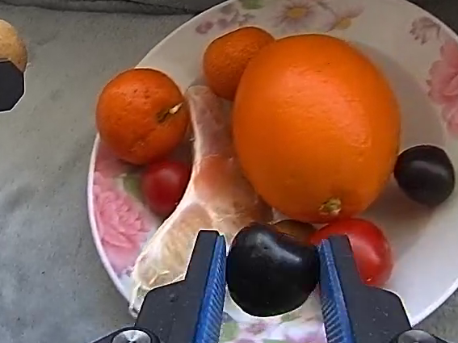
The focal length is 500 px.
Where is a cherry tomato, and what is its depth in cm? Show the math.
Position in the image: (373, 255)
Edge pixels: (330, 224), (392, 269)
Size in the image = √((392 − 330)² + (269 − 224)²) = 77 px
Physical size ≈ 2.6 cm
Depth = focal length × physical size ÷ size in the image = 500 × 2.6 ÷ 77 = 16.9 cm
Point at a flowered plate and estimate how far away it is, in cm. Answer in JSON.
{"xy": [449, 102], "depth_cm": 20.1}
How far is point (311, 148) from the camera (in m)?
0.16
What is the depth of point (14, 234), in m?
0.24
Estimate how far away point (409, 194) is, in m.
0.18
